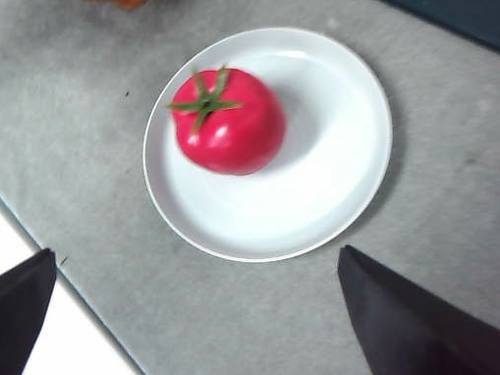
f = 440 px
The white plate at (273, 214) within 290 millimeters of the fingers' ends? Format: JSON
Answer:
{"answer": true}
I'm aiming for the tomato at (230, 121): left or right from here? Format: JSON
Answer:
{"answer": "right"}
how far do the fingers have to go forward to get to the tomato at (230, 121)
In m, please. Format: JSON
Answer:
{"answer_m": 0.175}
